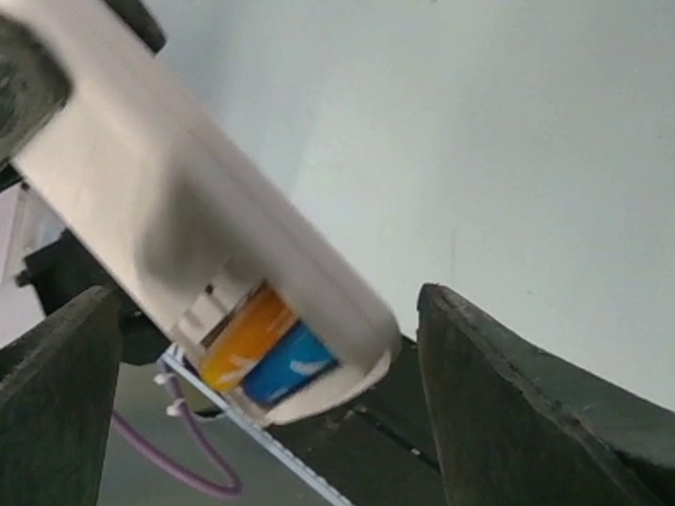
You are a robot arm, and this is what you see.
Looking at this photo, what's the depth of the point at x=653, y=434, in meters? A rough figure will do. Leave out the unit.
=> 0.08
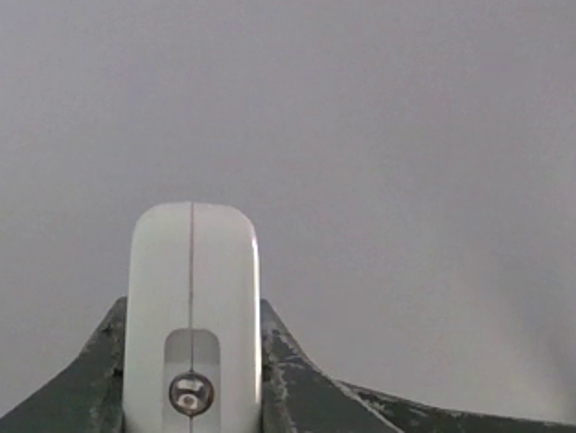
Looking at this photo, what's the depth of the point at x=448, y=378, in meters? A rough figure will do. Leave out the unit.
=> 0.91
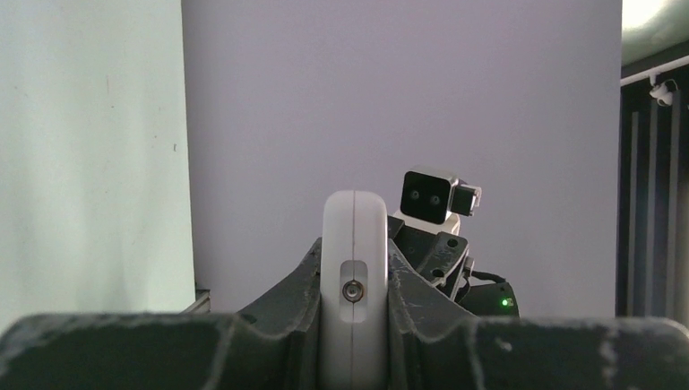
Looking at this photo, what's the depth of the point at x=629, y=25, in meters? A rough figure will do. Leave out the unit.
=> 1.70
